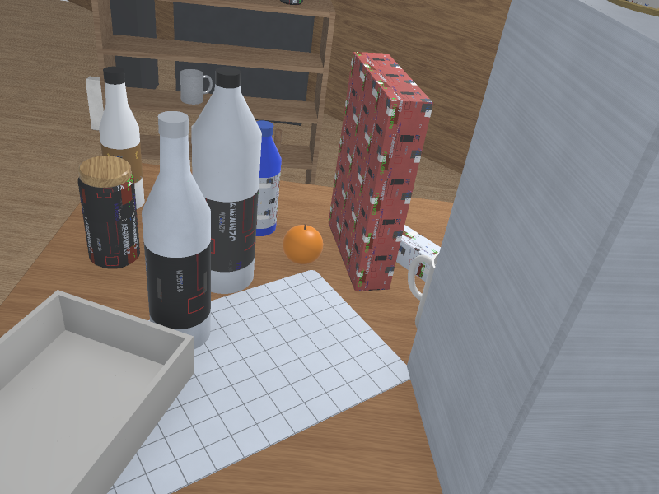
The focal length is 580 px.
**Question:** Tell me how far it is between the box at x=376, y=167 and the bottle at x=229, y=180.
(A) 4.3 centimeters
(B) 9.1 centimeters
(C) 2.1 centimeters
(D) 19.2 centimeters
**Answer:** D

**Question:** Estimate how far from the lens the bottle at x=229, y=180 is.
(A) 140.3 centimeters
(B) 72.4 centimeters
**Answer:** B

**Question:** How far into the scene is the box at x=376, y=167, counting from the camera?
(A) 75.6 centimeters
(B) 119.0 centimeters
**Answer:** A

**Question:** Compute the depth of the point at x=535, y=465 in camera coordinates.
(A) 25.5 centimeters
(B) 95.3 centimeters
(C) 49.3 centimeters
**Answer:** C

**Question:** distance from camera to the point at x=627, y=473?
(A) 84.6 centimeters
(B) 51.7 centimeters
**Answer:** B

